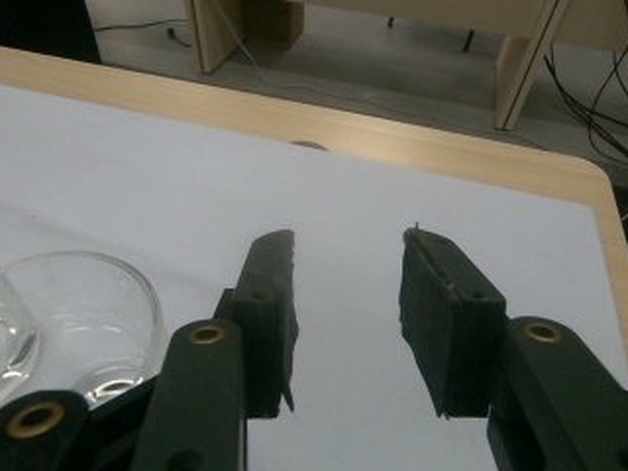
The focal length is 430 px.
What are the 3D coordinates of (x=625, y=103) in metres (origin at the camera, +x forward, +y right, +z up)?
(1.741, 1.270, 0.541)

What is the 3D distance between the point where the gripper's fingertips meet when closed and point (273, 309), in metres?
0.041

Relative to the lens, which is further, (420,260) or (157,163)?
(157,163)

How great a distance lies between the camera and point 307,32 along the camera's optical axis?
6.891ft

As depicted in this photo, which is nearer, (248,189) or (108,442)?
(108,442)

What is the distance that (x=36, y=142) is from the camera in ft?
1.079

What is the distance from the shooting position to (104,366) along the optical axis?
196mm

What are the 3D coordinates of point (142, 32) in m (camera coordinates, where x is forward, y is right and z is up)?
(2.024, -0.822, 0.973)

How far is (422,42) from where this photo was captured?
2.066 m

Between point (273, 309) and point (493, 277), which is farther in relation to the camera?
point (493, 277)

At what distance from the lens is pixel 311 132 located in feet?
1.262

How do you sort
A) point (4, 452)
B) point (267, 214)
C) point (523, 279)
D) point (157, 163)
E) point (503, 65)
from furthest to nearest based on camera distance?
point (503, 65), point (157, 163), point (267, 214), point (523, 279), point (4, 452)

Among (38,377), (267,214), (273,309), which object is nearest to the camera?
(273,309)

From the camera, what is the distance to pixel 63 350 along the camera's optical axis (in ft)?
0.629

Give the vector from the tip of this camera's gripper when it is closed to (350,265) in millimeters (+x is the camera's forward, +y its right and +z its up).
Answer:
(145, 14, -11)

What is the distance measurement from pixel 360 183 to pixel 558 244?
0.136 m

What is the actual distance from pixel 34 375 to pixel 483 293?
0.201m

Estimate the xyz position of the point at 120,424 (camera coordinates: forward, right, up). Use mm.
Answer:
(63, -29, -28)

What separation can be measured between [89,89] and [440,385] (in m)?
0.460

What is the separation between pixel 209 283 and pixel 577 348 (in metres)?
0.205

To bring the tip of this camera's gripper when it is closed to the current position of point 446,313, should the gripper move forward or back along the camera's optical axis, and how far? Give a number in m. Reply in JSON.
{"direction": "back", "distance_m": 0.037}

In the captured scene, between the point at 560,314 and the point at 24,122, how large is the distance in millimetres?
414

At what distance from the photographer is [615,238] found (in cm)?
30.9

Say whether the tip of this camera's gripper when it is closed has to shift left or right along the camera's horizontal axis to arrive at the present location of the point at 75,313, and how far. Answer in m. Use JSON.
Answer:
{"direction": "left", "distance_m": 0.101}

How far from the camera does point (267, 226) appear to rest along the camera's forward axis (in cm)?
27.6

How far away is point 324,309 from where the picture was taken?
0.236 metres

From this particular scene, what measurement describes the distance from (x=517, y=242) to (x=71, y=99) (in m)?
0.379
